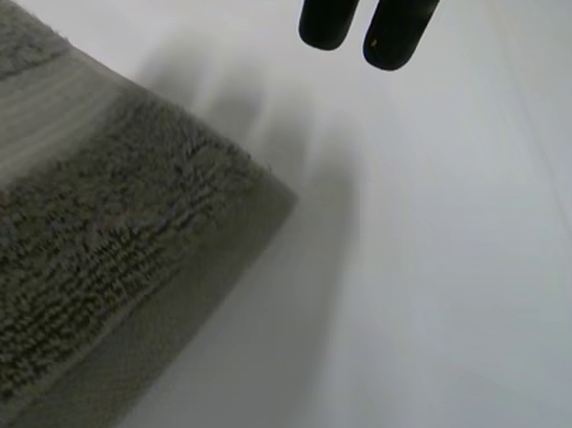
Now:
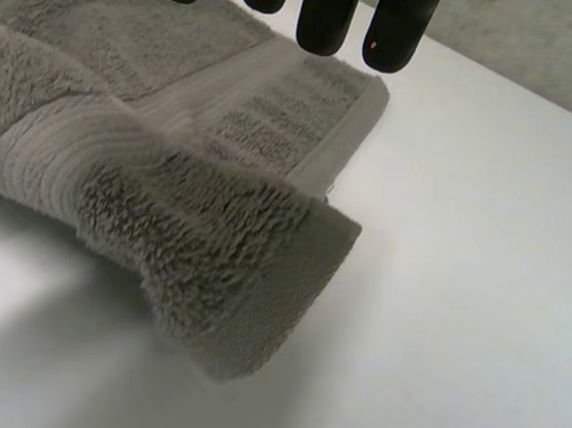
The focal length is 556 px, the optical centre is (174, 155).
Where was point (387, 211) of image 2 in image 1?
out of view
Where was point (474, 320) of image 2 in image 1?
[145, 46]
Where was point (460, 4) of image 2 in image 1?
out of view
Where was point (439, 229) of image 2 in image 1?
out of view
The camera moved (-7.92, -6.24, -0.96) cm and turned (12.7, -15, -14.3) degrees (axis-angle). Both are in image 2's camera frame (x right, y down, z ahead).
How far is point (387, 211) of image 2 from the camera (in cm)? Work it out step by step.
In image 1: out of view, so can't triangulate
Depth by eye: about 29.7 cm
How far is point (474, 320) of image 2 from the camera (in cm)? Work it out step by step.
In image 1: (145, 46)
Lens distortion: small
With the camera's turn undone = (145, 46) rotated by (-12.7, 15, 14.3) degrees = (303, 183)
Disparity in x = 303 - 474 = -171 px
Pixels from centre = 303 - 174 = 129 px
Depth = (focal length * move right - pixels from centre * move ahead) / disparity = (556 * (-7.92) - 129 * (-0.96)) / (-171) = (-4403.52 - (-123.84)) / (-171) = -4279.68 / (-171) = 25.0 cm
